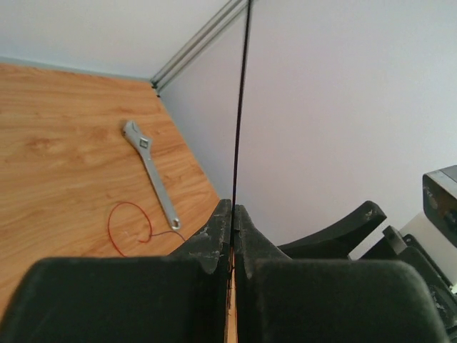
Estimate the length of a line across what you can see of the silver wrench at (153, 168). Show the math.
Real span ~ 21.6 cm
Endpoints: (129, 120), (176, 213)
Span in pixels = sqrt((176 - 129)**2 + (213 - 120)**2) = 104 px
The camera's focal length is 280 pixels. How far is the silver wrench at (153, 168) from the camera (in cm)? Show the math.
Depth = focal length * real span / span in pixels = 280 * 21.6 / 104 = 58.2 cm
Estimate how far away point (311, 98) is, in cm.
66.7
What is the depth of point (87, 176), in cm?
45.2
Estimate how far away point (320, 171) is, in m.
0.691
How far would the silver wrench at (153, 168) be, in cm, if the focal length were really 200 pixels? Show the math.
Depth = focal length * real span / span in pixels = 200 * 21.6 / 104 = 41.5 cm
